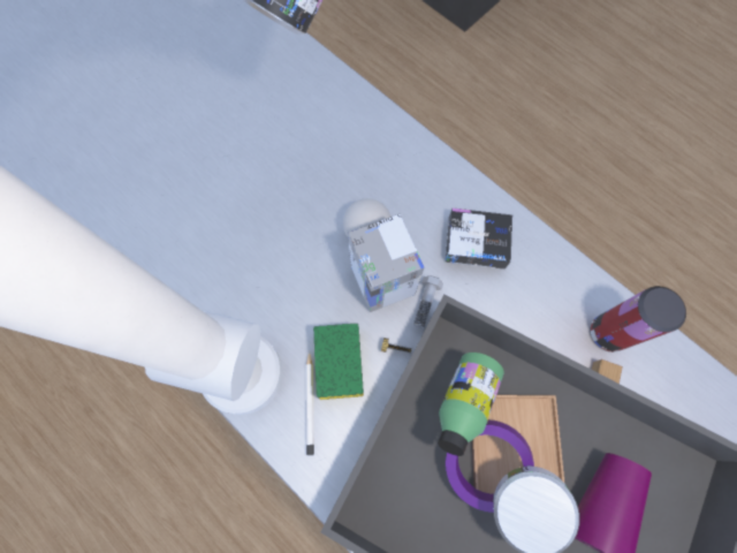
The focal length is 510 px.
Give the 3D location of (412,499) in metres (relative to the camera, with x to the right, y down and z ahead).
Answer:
(0.054, 0.270, 0.619)

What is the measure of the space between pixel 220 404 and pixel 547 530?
39.0 centimetres

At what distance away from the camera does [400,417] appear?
64.8 centimetres

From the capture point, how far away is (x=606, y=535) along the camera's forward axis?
0.55m

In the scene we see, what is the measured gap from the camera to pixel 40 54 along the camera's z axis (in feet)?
2.70

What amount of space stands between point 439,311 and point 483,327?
6.5cm

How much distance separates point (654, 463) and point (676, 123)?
155.9 cm

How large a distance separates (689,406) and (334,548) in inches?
40.41

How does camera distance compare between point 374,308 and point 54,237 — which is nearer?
point 54,237

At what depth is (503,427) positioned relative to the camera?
58.2 centimetres

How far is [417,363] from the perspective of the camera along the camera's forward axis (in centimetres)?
67.0

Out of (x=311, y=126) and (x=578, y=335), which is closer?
(x=578, y=335)

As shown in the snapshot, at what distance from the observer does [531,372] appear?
66.8 cm

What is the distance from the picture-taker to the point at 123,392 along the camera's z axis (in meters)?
1.48

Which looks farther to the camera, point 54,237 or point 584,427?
point 584,427

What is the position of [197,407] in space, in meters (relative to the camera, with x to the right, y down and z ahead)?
(-0.492, 0.376, 1.470)

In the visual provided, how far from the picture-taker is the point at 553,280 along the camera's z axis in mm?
711
